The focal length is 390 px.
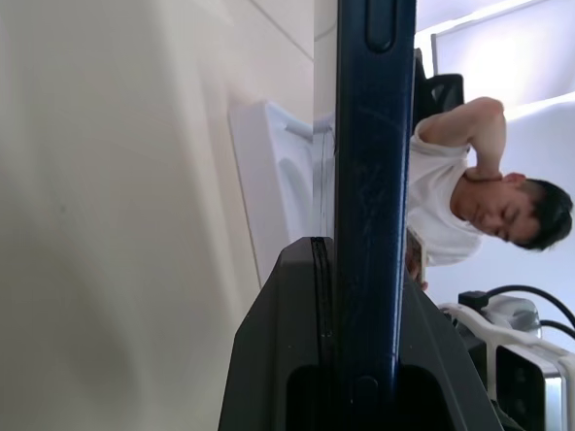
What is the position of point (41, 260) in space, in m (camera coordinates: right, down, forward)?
(-0.059, 0.011, 0.093)

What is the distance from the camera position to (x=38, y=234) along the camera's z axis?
93 millimetres

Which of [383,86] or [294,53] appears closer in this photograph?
[383,86]

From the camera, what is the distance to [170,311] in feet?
0.424

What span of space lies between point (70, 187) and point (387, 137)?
88mm

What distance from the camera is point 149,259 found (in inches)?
4.95

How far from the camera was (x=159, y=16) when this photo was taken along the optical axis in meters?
0.160

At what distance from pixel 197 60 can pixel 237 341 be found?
153 millimetres

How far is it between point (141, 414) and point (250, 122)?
15.1cm

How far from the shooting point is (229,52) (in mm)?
214

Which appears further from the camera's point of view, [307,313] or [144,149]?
[144,149]

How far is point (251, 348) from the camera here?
6.5 centimetres

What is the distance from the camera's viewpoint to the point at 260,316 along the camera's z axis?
0.226ft

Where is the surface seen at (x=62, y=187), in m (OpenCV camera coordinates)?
(-0.060, -0.007, 0.102)

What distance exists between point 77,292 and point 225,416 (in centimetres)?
6.4

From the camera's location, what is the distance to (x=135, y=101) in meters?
0.136

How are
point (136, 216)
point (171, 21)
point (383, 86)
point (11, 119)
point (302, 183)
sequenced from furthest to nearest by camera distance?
point (302, 183), point (171, 21), point (136, 216), point (11, 119), point (383, 86)
